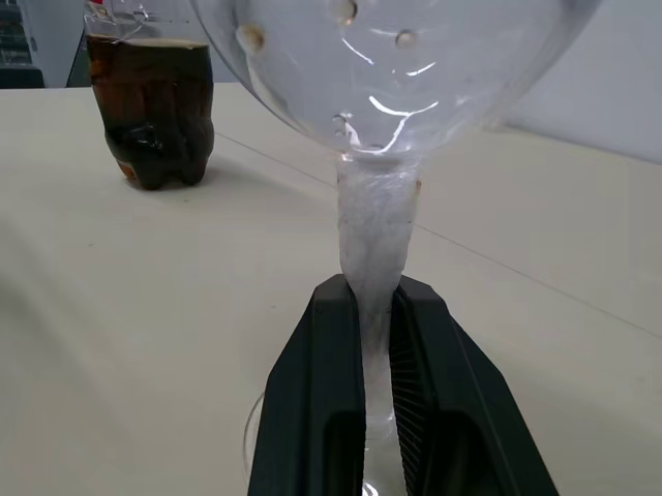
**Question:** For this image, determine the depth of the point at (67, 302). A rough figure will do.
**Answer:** ~17 cm

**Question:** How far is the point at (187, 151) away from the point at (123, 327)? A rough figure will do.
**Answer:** ~14 cm

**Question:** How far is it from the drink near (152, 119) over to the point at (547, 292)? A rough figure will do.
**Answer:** ~24 cm

